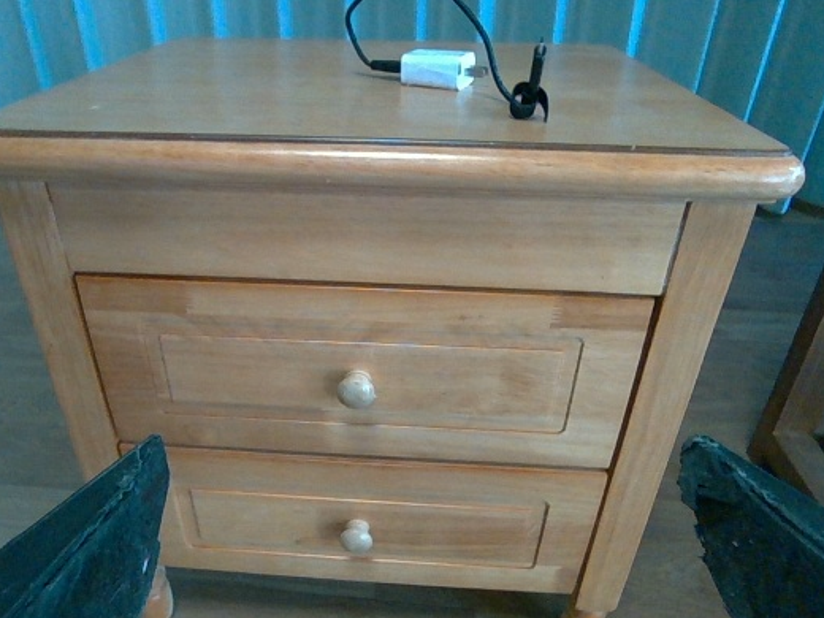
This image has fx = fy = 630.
The lateral correction needed for the white adapter at x=438, y=70 is to the right.
The gripper's remaining advance to be level with the white adapter at x=438, y=70 is 40.3 cm.
